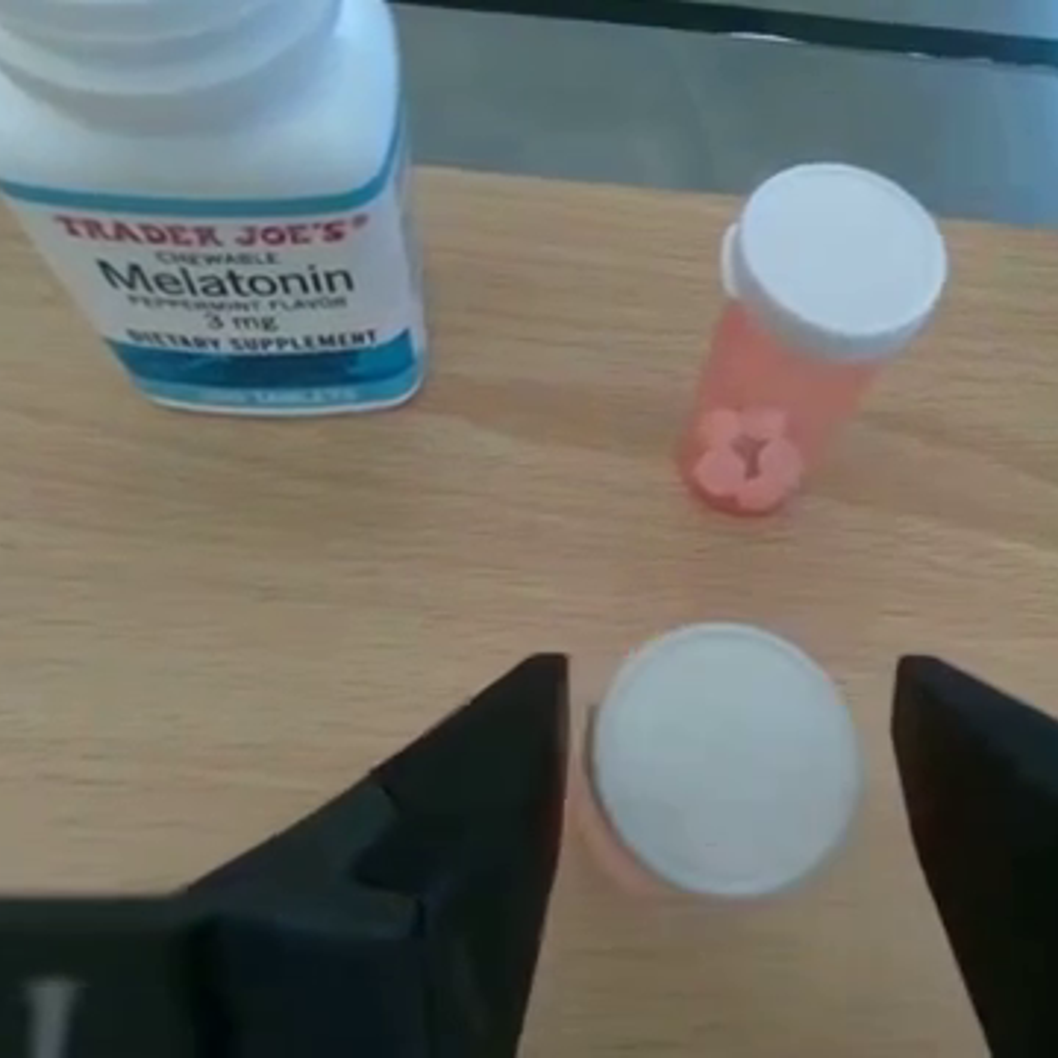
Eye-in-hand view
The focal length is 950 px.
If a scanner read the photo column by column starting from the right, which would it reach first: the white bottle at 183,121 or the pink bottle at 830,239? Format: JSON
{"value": "the pink bottle"}
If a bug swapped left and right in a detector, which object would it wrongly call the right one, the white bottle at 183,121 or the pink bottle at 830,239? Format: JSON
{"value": "the white bottle"}
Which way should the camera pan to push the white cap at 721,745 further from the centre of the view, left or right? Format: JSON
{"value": "left"}
